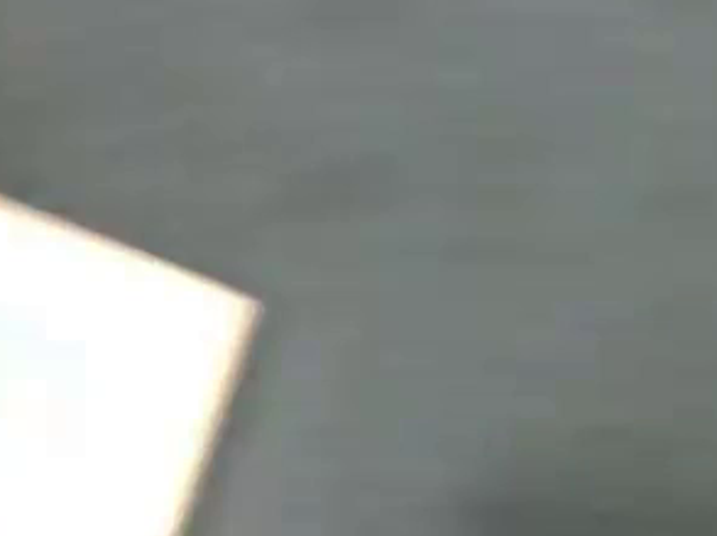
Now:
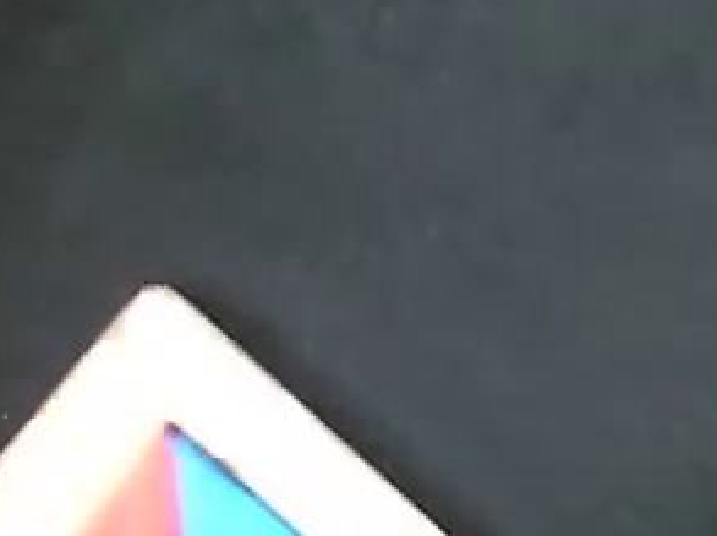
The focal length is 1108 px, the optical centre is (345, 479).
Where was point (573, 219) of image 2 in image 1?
out of view
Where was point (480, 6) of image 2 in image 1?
out of view
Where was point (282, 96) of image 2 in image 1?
out of view
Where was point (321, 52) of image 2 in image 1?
out of view
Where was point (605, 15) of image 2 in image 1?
out of view
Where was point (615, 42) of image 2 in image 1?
out of view
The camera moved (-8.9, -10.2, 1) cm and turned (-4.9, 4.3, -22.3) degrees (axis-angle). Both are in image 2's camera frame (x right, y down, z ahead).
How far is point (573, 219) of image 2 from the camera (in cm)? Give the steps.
In image 1: out of view, so can't triangulate
Depth ≈ 12.7 cm
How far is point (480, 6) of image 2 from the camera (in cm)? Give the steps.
In image 1: out of view, so can't triangulate
Depth ≈ 12.3 cm
